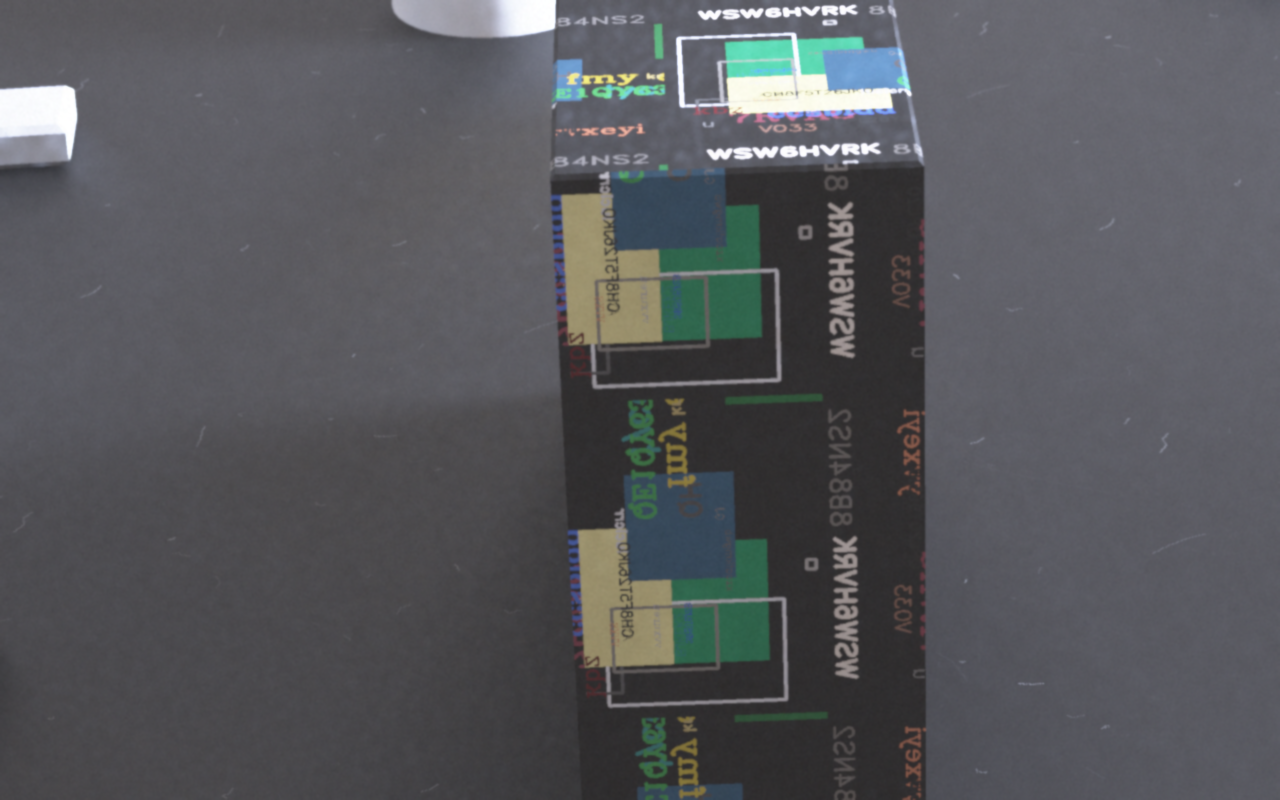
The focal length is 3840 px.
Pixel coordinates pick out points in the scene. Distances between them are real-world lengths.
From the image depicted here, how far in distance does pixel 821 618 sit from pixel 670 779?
4.1 cm

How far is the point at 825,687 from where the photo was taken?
66.3cm

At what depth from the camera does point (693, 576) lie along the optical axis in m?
0.653

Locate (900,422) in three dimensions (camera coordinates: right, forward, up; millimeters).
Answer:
(43, 640, -4)

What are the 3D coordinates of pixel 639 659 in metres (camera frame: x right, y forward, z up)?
(0.000, 0.660, -0.045)

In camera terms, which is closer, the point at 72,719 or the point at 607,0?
the point at 607,0

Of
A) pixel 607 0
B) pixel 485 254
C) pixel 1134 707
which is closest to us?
pixel 607 0

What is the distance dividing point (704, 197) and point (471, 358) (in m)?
0.293

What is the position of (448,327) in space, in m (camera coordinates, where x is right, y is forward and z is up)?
(-0.046, 0.924, 0.017)

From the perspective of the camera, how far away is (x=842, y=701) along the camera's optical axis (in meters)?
0.665

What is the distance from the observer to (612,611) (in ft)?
2.152

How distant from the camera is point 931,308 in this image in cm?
92.3

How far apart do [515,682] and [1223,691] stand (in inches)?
5.58

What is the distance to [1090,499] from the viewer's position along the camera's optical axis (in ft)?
2.742

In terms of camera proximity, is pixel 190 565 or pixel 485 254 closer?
pixel 190 565

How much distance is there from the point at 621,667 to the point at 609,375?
56mm

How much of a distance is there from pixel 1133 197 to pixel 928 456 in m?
0.150

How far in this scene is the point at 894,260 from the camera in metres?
0.626

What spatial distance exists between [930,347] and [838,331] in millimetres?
275

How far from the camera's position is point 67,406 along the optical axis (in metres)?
0.893

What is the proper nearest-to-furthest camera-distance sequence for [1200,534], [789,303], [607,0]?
1. [789,303]
2. [607,0]
3. [1200,534]

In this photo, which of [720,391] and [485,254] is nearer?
[720,391]

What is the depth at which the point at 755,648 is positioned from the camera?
2.164 feet
